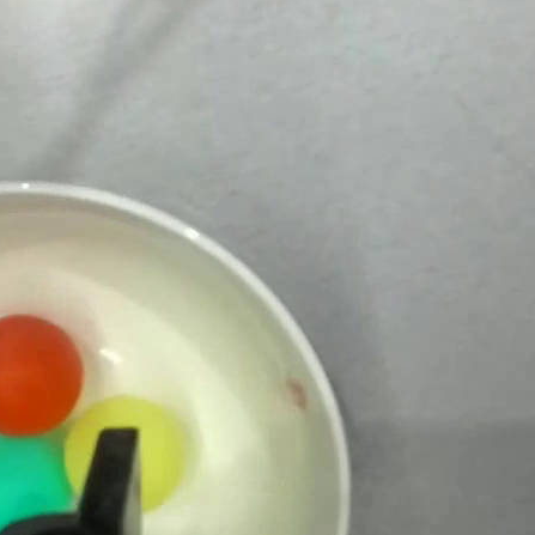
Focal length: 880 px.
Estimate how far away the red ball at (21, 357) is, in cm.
28.6
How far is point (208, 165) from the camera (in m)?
0.303
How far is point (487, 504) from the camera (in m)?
0.328
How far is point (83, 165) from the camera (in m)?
0.303
